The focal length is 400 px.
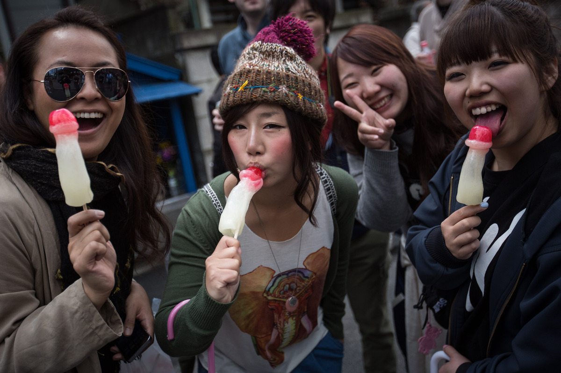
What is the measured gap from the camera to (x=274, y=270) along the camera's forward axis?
192 cm

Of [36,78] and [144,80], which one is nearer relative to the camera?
[36,78]

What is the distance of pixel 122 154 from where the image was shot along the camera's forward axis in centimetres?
192

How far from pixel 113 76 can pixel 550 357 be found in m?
1.90

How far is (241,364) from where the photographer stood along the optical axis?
6.52ft

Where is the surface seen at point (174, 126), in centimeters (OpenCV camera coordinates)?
(-200, -113, 759)

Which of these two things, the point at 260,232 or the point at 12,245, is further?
the point at 260,232

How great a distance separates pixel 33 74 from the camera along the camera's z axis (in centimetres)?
160

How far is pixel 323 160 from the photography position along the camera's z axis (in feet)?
6.84

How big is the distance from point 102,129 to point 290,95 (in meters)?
0.80

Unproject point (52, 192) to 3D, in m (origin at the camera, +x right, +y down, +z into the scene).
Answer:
(-0.85, 0.02, 1.50)

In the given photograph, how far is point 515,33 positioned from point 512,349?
116 centimetres

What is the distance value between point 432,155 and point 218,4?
7564mm

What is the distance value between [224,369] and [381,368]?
1.60 m

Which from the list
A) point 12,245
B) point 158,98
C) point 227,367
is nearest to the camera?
point 12,245

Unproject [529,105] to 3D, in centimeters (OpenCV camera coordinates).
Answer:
(92, -30, 148)

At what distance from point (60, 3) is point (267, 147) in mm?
8357

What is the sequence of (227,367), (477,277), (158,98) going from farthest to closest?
(158,98) → (227,367) → (477,277)

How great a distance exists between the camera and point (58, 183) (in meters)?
1.50

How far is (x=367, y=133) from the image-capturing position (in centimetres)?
229

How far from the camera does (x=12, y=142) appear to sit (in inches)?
61.8

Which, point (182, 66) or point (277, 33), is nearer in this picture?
point (277, 33)

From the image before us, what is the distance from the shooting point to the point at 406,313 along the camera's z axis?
2648 millimetres
